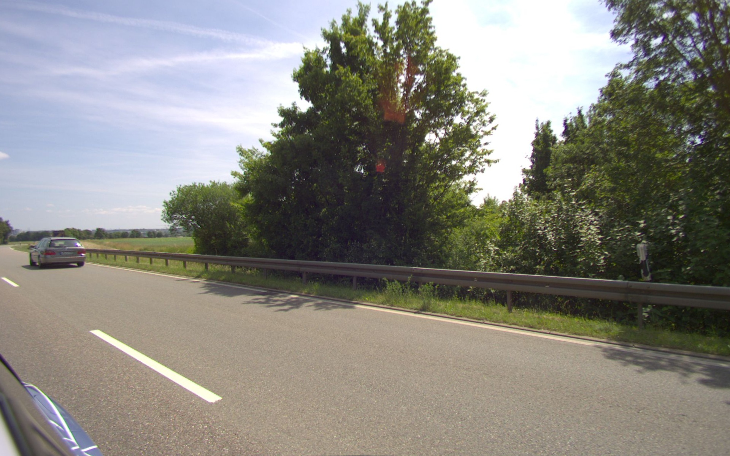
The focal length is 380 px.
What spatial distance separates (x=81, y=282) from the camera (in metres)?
12.7

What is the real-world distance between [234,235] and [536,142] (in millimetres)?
25580

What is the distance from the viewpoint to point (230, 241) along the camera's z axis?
120ft

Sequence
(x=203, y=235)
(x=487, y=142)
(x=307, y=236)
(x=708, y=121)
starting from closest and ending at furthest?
(x=708, y=121)
(x=487, y=142)
(x=307, y=236)
(x=203, y=235)

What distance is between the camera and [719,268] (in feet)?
22.5

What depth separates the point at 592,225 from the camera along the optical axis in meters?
8.43

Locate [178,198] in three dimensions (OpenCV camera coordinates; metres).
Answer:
(-16.75, -2.52, 35.21)

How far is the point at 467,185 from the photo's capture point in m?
13.8

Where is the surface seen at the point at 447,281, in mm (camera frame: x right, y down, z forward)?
(1841, 1110, 7920)

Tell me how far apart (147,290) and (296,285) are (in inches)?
164

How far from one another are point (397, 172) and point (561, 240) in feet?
17.9

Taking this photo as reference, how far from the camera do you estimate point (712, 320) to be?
6782 millimetres

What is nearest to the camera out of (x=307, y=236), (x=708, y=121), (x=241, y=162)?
(x=708, y=121)

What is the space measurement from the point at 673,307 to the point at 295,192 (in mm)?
11863

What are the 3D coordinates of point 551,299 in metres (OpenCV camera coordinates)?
(4.34, 1.59, 8.57)

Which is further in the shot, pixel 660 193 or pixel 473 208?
pixel 473 208

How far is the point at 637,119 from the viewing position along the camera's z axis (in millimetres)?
8276

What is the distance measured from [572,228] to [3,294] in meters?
14.4

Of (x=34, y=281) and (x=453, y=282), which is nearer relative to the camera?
(x=453, y=282)

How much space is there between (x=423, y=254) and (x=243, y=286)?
544 centimetres

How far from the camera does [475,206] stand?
1108cm

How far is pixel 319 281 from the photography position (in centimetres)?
1413

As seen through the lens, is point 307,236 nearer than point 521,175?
Yes
